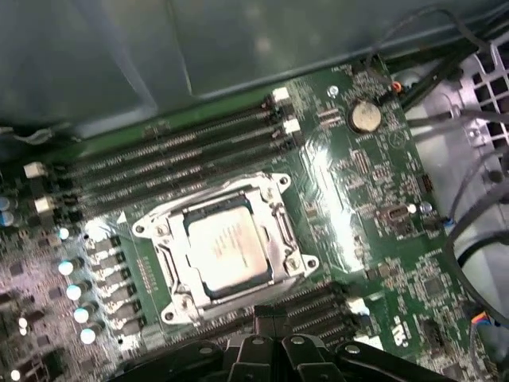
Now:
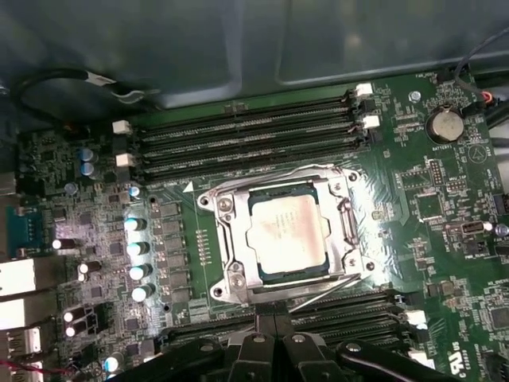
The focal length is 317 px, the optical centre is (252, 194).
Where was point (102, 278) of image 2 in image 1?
[47, 325]
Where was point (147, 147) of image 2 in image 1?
[69, 184]
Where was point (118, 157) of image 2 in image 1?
[36, 202]
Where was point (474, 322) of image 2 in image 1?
[410, 296]
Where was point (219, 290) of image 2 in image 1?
[170, 314]
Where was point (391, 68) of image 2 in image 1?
[306, 66]
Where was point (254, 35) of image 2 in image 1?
[151, 64]
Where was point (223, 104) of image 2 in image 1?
[143, 126]
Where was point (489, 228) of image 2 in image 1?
[413, 209]
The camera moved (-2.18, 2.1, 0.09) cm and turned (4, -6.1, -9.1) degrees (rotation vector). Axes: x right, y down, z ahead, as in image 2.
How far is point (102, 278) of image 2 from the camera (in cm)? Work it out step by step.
In image 1: (47, 325)
Lens distortion: small
Without the rotation = (47, 325) rotated by (-4, 6.1, 9.1) degrees = (68, 312)
Disparity in x = 68 − 102 = -34 px
Pixels from centre = 68 − 252 = -184 px
Depth = (focal length × move right − pixels from centre × move ahead) ÷ disparity = (317 × (-2.18) − (-184) × 0.09) ÷ (-34) = (-691.06 − (-16.56)) ÷ (-34) = -674.5 ÷ (-34) = 19.8 cm
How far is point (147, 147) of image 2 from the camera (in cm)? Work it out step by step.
In image 1: (69, 184)
Lens distortion: small
Without the rotation = (69, 184) rotated by (-4, 6.1, 9.1) degrees = (114, 181)
Disparity in y = 181 − 147 = 34 px
Pixels from centre = 181 − 194 = -13 px
Depth = (focal length × move down − pixels from centre × move ahead) ÷ disparity = (317 × 2.1 − (-13) × 0.09) ÷ 34 = (665.7 − (-1.17)) ÷ 34 = 666.87 ÷ 34 = 19.6 cm
